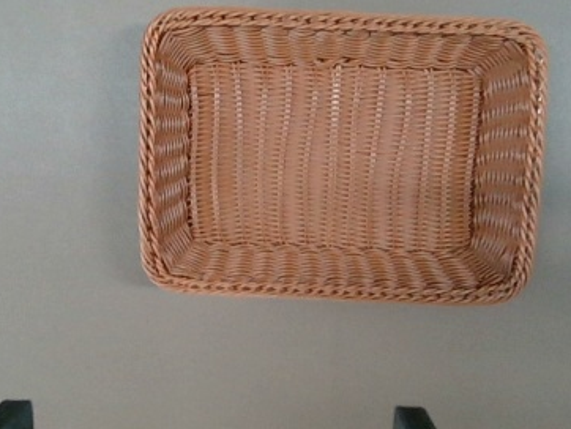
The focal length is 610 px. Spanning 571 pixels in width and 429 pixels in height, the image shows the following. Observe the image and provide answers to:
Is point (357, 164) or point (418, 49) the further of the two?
point (357, 164)

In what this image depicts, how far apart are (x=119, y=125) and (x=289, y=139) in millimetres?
163

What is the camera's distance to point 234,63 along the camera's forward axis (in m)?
0.570

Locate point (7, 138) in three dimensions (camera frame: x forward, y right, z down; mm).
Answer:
(571, -268, -74)

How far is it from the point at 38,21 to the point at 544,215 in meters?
0.518

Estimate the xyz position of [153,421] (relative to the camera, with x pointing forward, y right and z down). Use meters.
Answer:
(0.615, -0.134, 0.210)

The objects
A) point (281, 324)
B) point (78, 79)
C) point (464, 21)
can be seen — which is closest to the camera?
point (464, 21)

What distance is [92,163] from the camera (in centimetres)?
57.8

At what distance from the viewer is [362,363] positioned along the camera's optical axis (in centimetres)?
61.6

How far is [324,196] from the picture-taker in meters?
0.590

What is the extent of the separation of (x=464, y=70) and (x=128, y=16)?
0.317 meters

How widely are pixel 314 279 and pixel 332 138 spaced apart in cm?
13.5

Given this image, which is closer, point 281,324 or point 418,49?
point 418,49

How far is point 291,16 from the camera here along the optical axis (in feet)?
1.687

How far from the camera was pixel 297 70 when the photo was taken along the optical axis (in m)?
0.573

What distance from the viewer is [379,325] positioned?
0.612m

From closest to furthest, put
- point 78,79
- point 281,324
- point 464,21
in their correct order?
1. point 464,21
2. point 78,79
3. point 281,324

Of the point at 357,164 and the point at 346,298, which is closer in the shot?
the point at 346,298

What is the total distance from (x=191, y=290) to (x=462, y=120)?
298mm

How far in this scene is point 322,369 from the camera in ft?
2.018

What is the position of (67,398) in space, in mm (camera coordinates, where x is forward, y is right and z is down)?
(608, -221, 186)

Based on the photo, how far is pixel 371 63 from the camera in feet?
1.868

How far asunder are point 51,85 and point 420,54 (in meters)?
0.344
